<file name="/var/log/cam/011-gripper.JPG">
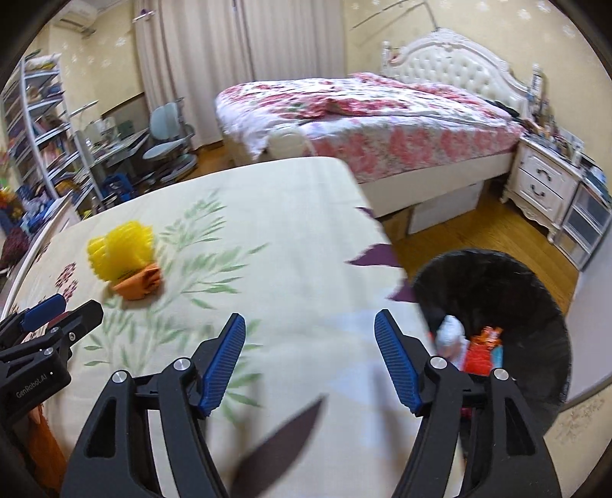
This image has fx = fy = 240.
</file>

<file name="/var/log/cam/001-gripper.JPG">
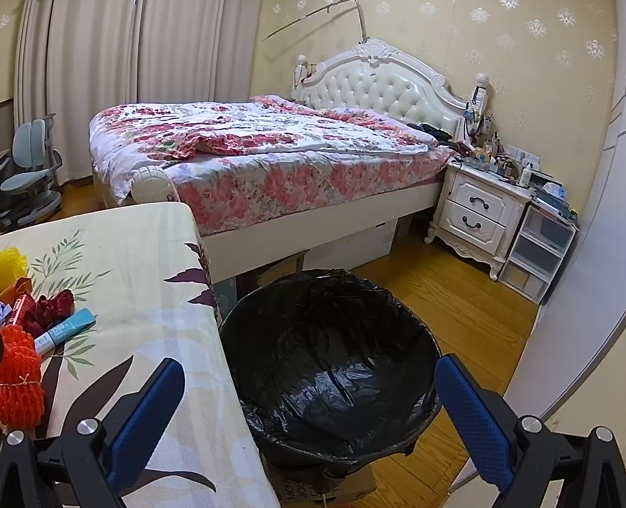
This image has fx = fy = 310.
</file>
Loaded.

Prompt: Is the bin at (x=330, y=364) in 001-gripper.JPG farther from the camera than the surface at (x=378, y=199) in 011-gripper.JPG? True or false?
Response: false

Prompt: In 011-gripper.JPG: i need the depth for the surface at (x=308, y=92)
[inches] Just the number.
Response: 40.2

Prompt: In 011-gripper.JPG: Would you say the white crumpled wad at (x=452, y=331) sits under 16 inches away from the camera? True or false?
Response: true

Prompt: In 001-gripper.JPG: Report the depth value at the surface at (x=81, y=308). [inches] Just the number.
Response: 9.1

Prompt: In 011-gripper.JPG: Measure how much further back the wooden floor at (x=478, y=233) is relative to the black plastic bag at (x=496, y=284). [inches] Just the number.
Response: 32.2

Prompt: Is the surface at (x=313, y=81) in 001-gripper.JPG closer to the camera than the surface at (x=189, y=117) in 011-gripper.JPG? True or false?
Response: false

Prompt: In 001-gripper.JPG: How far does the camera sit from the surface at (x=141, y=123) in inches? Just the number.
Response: 50.5

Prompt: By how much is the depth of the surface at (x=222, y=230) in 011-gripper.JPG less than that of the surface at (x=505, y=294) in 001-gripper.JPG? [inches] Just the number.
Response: 49.8

